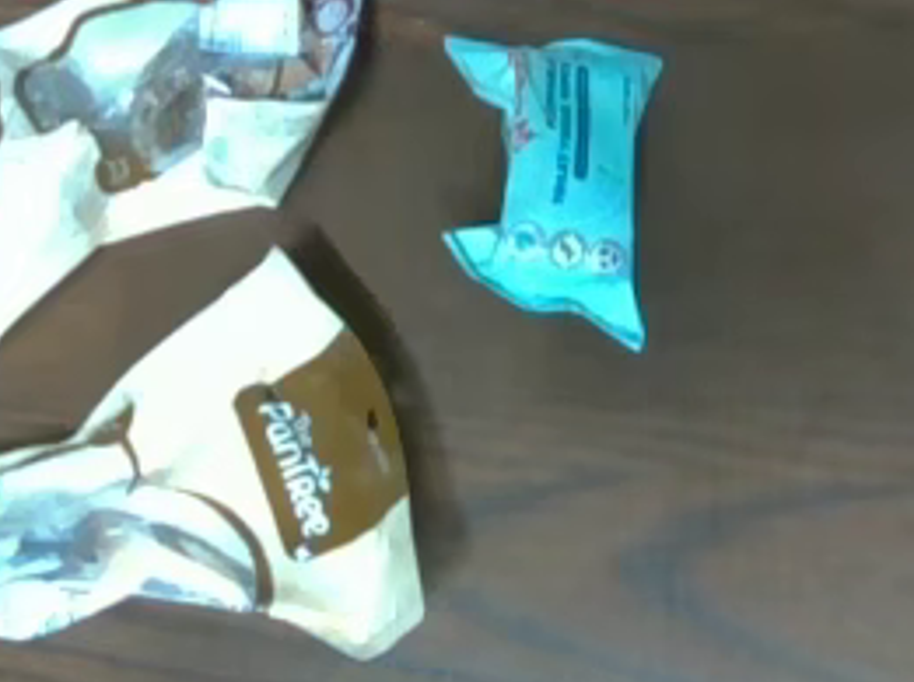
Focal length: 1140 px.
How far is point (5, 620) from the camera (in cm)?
43.2
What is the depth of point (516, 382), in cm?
44.0
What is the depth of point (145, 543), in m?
0.414
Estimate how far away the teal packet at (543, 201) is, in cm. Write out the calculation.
Actual size ≈ 10.6 cm
Opposite edges: (537, 314), (554, 41)
Size in pixels = √((554 − 537)² + (314 − 41)²) = 274 px
Depth = focal length × actual size ÷ size in pixels = 1140 × 10.6 ÷ 274 = 44.1 cm
